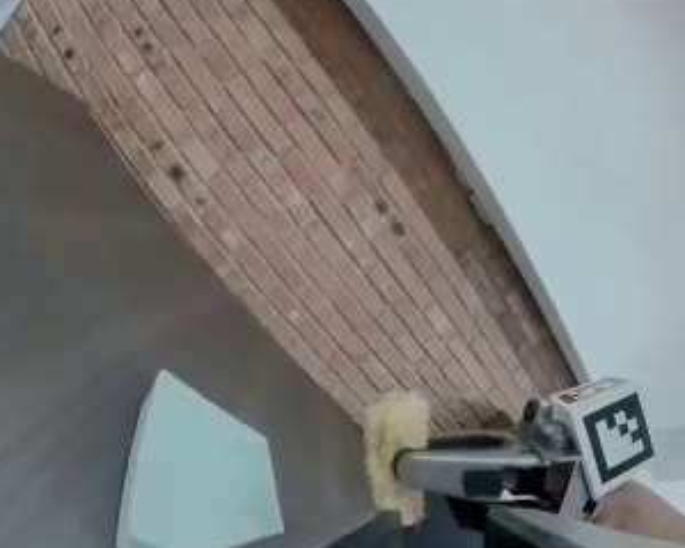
Please tell me the depth of pixel x=681, y=186 as seen from the camera. (in mm) Answer in JSON.
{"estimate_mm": 839}
Please report the distance between the lens and pixel x=202, y=83. (in mm) Answer in JSON.
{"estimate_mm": 848}
What's the depth to pixel x=140, y=324? (in mm) Answer in JSON.
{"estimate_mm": 457}
please estimate depth for pixel x=296, y=131
(in mm) Answer in JSON.
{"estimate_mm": 880}
I'm checking: pixel x=473, y=406 further than 700 millimeters from the camera? Answer in JSON.
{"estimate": true}
Q: distance between pixel x=296, y=131 and pixel x=140, y=324? (in mm) Answer in JSON.
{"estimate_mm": 609}
How much is the distance from pixel x=681, y=186 to pixel x=473, y=406? (in mm) Answer in JSON.
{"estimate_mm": 1068}
What's the depth of pixel x=321, y=416 in this frame? (in mm) Answer in JSON.
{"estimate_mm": 775}
